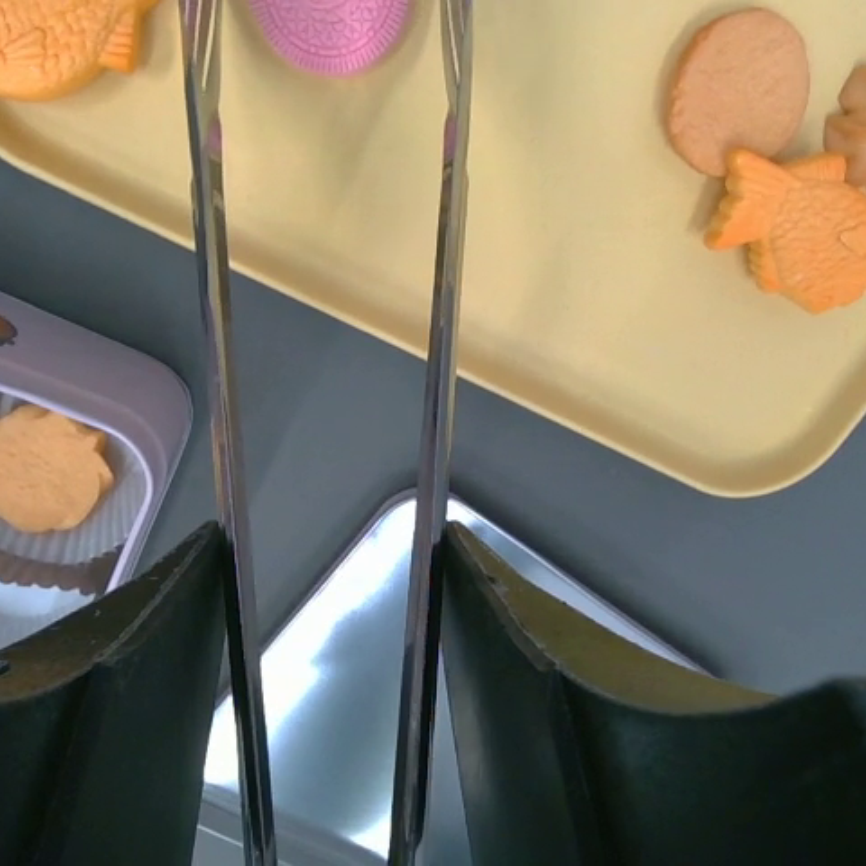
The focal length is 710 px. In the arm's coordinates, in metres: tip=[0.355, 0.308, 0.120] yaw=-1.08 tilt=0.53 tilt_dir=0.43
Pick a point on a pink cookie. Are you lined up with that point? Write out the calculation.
Pink cookie: at (332, 36)
Going straight down, the gripper lands at: (325, 400)
Gap right in the image ≈ 0.003 m
Gap up in the image ≈ 0.109 m
Image right, in the arm's axes = (cos(yaw), sin(yaw)) = (cos(-1.08), sin(-1.08)) = (0.471, -0.882)
Image up, in the arm's axes = (-sin(yaw), cos(yaw)) = (0.882, 0.471)
Move = gap right × image right + gap up × image up = 0.003 × (0.471, -0.882) + 0.109 × (0.882, 0.471) = (0.098, 0.049) m
Target = tip + move = (0.355, 0.308) + (0.098, 0.049) = (0.453, 0.357) m
Length of the move = √(0.098² + 0.049²) = 0.110 m
Lined up (within 0.02 m)? 0.110 ≥ 0.02, so no
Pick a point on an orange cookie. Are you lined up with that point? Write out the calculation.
Orange cookie: at (740, 89)
Going straight down, the gripper lands at: (325, 400)
Gap right in the image ≈ 0.119 m
Gap up in the image ≈ 0.097 m
Image right, in the arm's axes = (cos(yaw), sin(yaw)) = (cos(-1.08), sin(-1.08)) = (0.471, -0.882)
Image up, in the arm's axes = (-sin(yaw), cos(yaw)) = (0.882, 0.471)
Move = gap right × image right + gap up × image up = 0.119 × (0.471, -0.882) + 0.097 × (0.882, 0.471) = (0.142, -0.059) m
Target = tip + move = (0.355, 0.308) + (0.142, -0.059) = (0.497, 0.249) m
Length of the move = √(0.142² + (-0.059)²) = 0.154 m
Lined up (within 0.02 m)? 0.154 ≥ 0.02, so no
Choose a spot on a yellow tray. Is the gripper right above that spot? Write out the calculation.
Yellow tray: at (641, 338)
Going straight down, the gripper lands at: (325, 400)
Gap right in the image ≈ 0.105 m
Gap up in the image ≈ 0.023 m
Image right, in the arm's axes = (cos(yaw), sin(yaw)) = (cos(-1.08), sin(-1.08)) = (0.471, -0.882)
Image up, in the arm's axes = (-sin(yaw), cos(yaw)) = (0.882, 0.471)
Move = gap right × image right + gap up × image up = 0.105 × (0.471, -0.882) + 0.023 × (0.882, 0.471) = (0.070, -0.082) m
Target = tip + move = (0.355, 0.308) + (0.070, -0.082) = (0.425, 0.226) m
Length of the move = √(0.070² + (-0.082)²) = 0.108 m
Lined up (within 0.02 m)? 0.108 ≥ 0.02, so no
